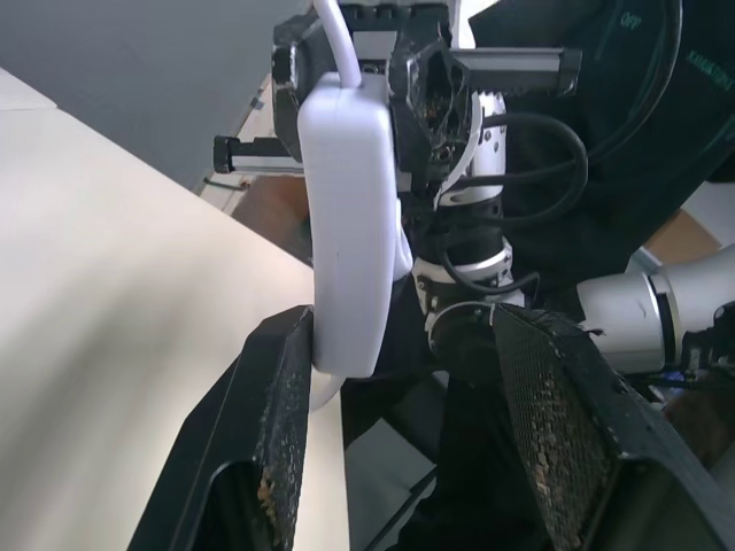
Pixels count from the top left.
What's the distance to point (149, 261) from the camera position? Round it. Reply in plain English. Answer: Point (149, 261) sits 15 inches from the camera.
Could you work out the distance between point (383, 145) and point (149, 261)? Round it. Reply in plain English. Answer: Measured point to point, point (383, 145) and point (149, 261) are 15 inches apart.
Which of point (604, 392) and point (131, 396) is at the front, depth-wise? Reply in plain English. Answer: Comparing point (604, 392) and point (131, 396), the smaller distance from the camera belongs to point (604, 392).
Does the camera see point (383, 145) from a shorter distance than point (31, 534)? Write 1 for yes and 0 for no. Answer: 1
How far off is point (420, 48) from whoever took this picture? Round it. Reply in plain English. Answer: From the viewpoint of this photo, point (420, 48) is 3 inches away.
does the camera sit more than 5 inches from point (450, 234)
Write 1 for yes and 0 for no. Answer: 1
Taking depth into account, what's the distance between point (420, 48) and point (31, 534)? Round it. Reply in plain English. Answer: Measured in 3D, the distance from point (420, 48) to point (31, 534) is 9 inches.
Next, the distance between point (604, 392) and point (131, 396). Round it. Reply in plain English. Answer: The straight-line distance between point (604, 392) and point (131, 396) is 11 inches.
